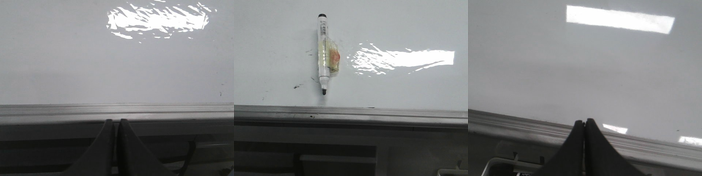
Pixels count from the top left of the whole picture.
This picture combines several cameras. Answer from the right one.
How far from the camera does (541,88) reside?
0.598 feet

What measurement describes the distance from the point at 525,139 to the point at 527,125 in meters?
0.012

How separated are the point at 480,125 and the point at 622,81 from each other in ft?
0.458

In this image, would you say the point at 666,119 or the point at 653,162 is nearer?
the point at 653,162

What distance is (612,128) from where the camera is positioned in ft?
0.593

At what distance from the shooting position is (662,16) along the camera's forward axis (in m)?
0.181

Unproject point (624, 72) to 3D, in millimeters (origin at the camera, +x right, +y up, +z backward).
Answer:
(40, 12, -186)

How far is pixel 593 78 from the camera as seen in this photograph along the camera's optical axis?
185mm

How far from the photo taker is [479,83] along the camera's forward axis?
0.180 meters

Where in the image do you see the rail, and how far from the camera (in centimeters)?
[523, 126], 16.1 centimeters

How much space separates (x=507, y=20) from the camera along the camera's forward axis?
18.2cm

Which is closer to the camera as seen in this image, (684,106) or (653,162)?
(653,162)

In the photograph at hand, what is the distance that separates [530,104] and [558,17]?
9.2cm

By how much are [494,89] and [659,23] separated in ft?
0.588

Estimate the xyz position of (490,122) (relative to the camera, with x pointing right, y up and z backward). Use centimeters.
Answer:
(-8.6, -3.5, -16.1)

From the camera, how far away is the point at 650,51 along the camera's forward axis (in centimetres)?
18.5

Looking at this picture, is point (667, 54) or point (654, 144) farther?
point (667, 54)

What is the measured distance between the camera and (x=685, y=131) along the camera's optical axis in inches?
7.11
